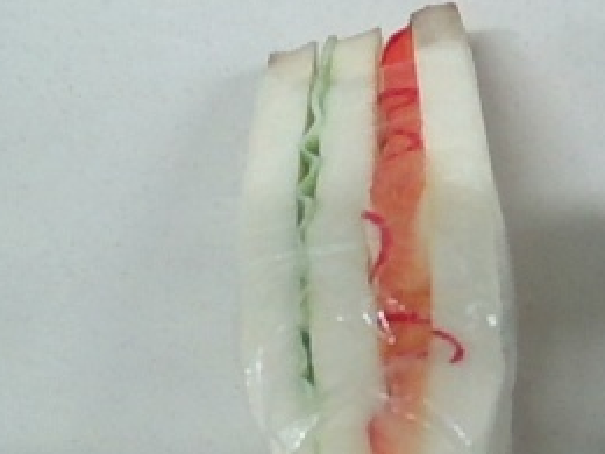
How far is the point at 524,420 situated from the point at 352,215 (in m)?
0.112

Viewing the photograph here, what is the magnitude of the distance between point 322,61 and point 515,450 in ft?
0.398

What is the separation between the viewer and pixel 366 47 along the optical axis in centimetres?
19.1

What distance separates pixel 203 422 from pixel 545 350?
0.098 metres

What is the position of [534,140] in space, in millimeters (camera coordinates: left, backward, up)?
(-59, -226, 22)

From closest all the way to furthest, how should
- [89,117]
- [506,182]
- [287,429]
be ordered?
[287,429] < [506,182] < [89,117]

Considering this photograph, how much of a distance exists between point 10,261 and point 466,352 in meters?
0.160

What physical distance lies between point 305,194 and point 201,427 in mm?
120

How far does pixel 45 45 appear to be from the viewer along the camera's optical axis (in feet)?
0.820

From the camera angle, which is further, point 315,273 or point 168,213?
point 168,213

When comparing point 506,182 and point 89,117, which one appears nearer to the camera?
point 506,182

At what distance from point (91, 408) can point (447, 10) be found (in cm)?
15.1

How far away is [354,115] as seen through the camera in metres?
0.173

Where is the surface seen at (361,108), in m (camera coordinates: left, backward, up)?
(-0.012, -0.174, 0.023)

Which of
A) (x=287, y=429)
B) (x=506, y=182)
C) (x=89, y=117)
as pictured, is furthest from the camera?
(x=89, y=117)

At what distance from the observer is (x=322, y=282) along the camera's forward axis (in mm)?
151

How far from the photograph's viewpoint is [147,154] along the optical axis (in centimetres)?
24.9

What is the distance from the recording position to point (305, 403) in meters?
0.143

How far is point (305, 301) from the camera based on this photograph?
0.150 m

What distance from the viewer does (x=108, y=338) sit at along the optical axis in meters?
0.261

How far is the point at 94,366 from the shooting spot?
26.4cm

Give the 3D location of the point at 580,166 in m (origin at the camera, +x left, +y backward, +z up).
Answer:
(-0.071, -0.225, 0.016)

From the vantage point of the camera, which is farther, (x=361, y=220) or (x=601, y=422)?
(x=601, y=422)
